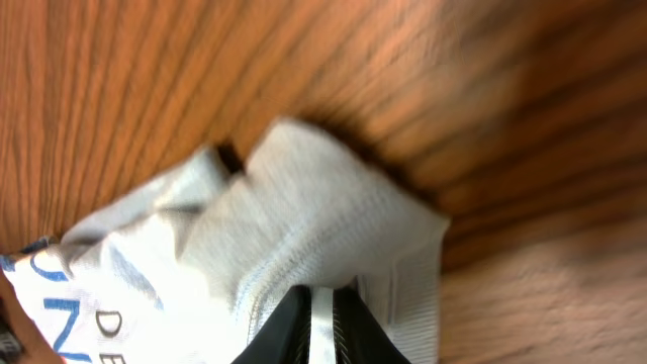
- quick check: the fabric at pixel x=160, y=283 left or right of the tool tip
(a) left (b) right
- (a)
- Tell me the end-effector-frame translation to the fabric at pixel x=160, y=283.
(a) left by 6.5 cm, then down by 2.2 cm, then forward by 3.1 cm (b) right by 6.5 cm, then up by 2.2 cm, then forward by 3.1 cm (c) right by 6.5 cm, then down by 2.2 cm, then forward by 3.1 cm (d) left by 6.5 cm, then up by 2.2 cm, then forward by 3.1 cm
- (a)
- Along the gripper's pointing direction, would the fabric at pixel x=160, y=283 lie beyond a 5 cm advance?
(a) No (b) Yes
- (a)
